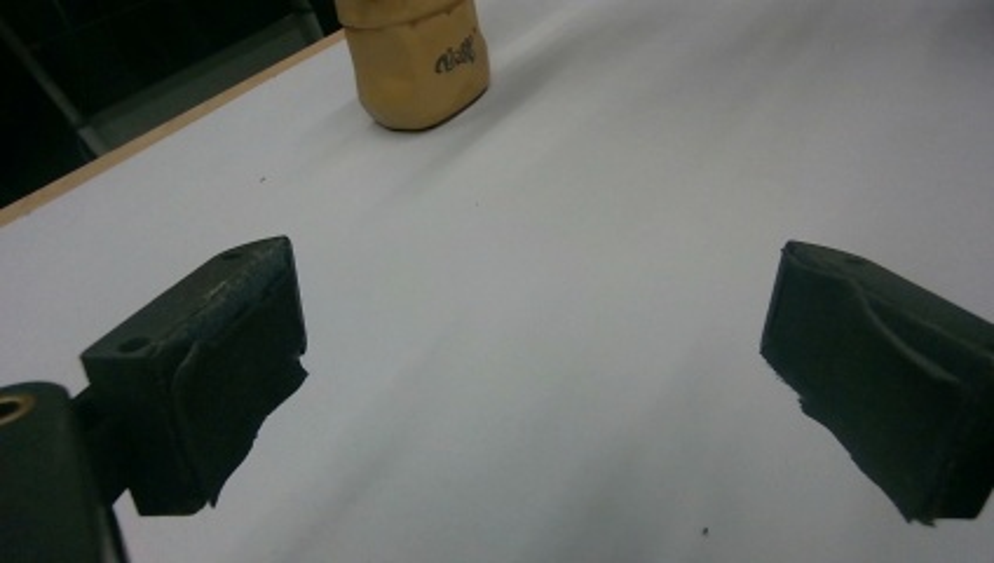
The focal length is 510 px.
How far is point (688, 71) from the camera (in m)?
0.30
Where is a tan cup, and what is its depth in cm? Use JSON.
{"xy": [416, 38], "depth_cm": 27.1}
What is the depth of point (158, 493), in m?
0.07
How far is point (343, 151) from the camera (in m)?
0.31
